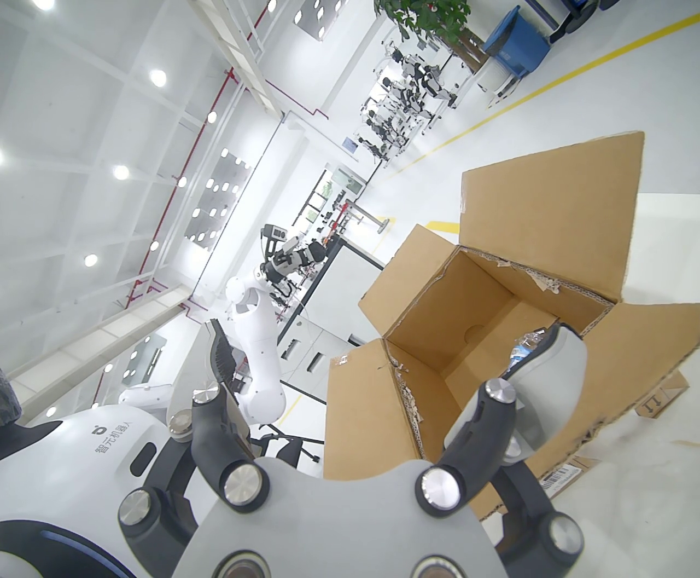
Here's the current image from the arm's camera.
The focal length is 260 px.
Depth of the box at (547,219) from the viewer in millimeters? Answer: about 256 mm
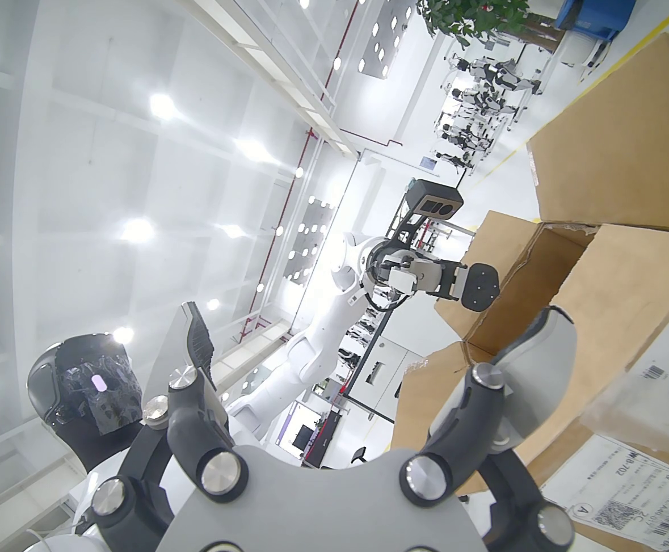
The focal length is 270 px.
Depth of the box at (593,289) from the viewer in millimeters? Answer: about 219 mm
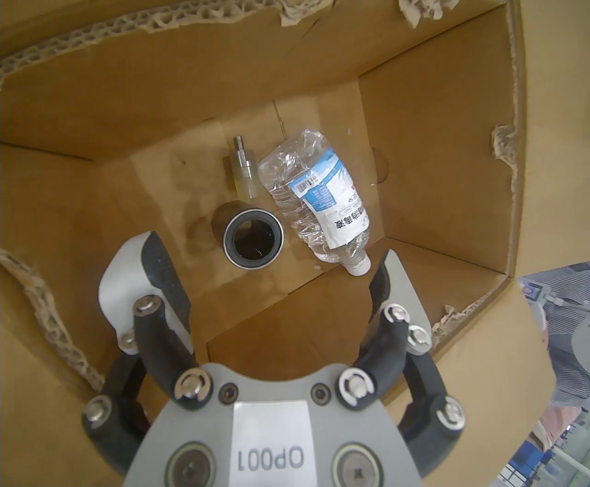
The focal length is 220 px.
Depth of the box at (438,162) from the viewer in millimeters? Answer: about 215 mm
